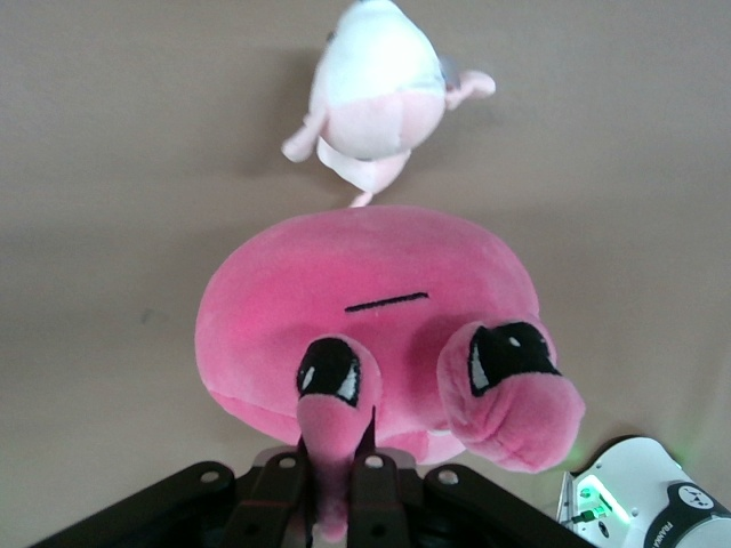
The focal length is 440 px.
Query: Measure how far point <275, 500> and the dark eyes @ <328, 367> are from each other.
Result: ~0.050 meters
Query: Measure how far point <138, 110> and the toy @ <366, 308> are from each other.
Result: ~0.353 meters
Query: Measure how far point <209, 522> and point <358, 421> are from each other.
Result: ~0.047 meters
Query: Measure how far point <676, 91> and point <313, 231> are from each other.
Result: ~0.524 meters
